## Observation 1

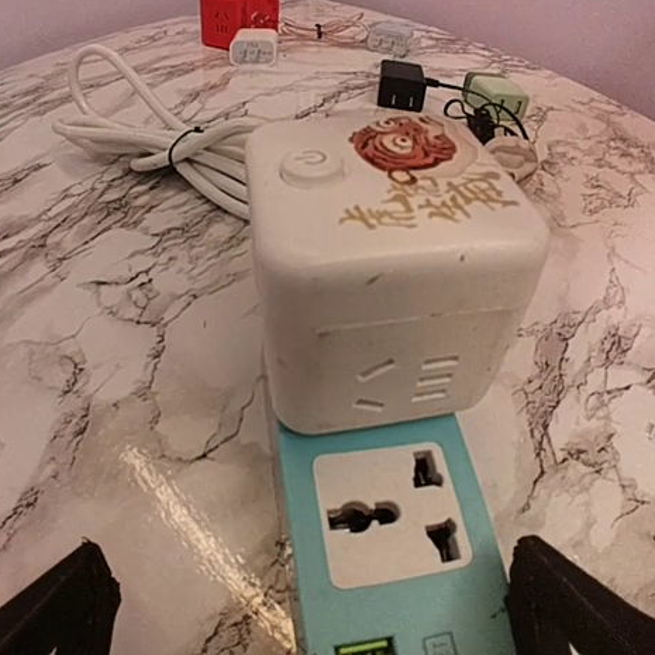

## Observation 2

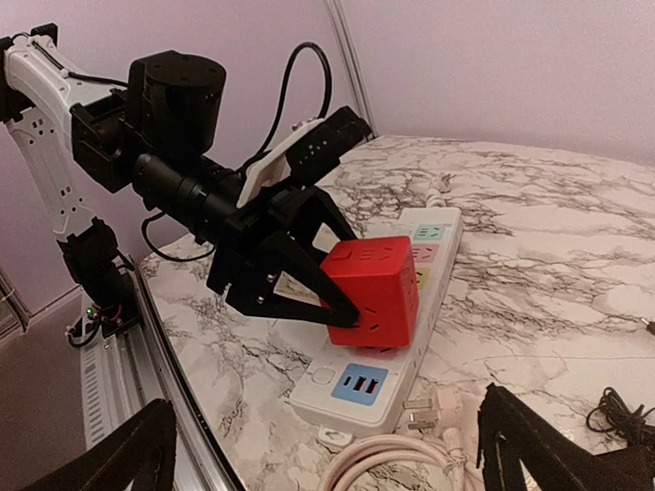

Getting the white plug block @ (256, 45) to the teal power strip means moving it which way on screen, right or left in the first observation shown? right
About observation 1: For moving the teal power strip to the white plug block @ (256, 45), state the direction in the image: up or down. up
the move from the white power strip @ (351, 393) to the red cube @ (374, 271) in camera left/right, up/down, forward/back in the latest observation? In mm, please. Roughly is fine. right 11 / up 90 / back 21
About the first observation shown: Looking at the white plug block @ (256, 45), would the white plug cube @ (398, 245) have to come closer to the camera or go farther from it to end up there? farther
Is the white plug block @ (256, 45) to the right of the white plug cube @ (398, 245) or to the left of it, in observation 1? left
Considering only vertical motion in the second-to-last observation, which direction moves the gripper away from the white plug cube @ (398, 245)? down
